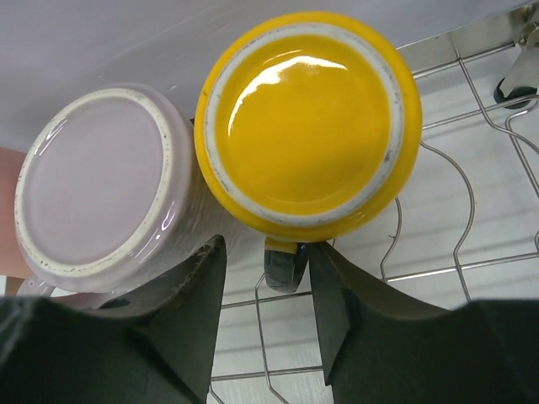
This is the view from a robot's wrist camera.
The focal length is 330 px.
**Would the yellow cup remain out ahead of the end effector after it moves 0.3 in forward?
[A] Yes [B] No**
[A] Yes

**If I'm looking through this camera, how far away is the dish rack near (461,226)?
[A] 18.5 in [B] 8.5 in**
[B] 8.5 in

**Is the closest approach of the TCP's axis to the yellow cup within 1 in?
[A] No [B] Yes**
[A] No

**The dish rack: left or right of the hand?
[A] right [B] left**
[A] right

